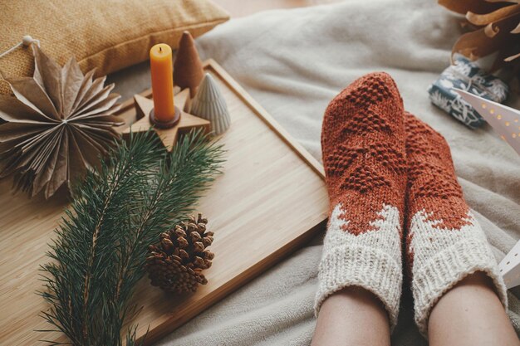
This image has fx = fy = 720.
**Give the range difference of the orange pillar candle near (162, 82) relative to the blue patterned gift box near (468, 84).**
Something like -4.6 inches.

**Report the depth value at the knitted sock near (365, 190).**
I'd estimate 30.7 inches.

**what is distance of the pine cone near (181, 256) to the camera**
The pine cone near (181, 256) sits about 28.0 inches away.

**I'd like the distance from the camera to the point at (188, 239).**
Roughly 28.2 inches.

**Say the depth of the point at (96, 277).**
27.2 inches or so.

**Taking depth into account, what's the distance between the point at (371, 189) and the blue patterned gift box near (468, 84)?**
Best guess: 8.7 inches.

